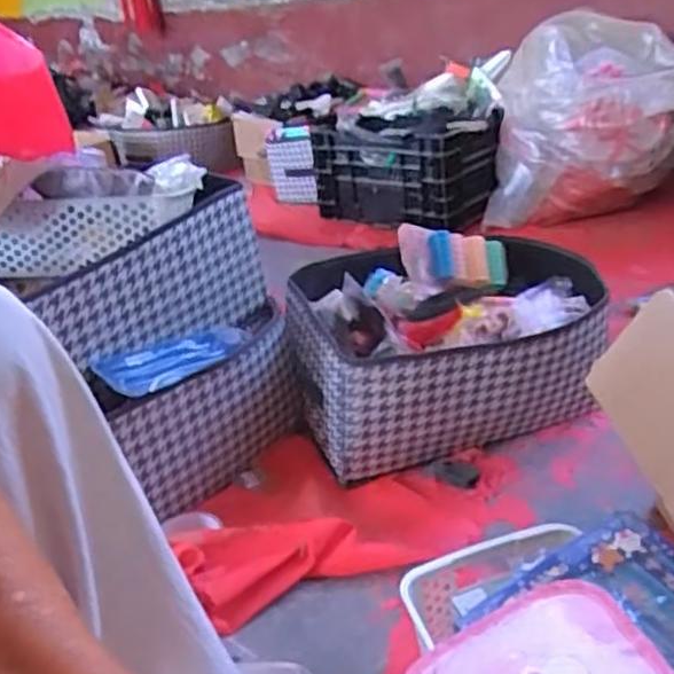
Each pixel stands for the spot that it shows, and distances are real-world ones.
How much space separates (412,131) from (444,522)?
1.121m

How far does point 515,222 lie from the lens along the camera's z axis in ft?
5.944

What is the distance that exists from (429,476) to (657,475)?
351 mm

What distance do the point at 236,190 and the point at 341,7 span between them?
5.196ft

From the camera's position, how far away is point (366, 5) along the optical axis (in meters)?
2.281

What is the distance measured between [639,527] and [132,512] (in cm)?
43.6

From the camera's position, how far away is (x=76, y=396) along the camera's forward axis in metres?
0.484

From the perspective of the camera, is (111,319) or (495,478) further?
(495,478)

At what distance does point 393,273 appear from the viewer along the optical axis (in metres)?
1.168

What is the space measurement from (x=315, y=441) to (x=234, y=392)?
0.163m

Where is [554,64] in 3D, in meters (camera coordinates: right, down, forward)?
(0.444, -0.555, 1.621)

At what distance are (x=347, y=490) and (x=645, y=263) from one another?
97.3cm

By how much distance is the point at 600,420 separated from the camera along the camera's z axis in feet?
3.538

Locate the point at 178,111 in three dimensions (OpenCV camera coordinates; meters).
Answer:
(-0.533, -0.747, 2.611)

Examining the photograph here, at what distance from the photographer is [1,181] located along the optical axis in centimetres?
86.4

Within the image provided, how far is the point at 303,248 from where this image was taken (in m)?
1.886

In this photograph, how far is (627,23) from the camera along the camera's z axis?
1794 millimetres

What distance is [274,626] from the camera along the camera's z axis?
0.792m

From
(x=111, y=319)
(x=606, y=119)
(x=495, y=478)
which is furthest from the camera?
(x=606, y=119)

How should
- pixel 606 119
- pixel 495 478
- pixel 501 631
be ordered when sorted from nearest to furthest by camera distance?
pixel 501 631, pixel 495 478, pixel 606 119

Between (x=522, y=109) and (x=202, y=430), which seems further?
(x=522, y=109)

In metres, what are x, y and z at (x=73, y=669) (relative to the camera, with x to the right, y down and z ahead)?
(-0.096, 0.122, 0.275)

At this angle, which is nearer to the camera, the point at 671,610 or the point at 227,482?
the point at 671,610
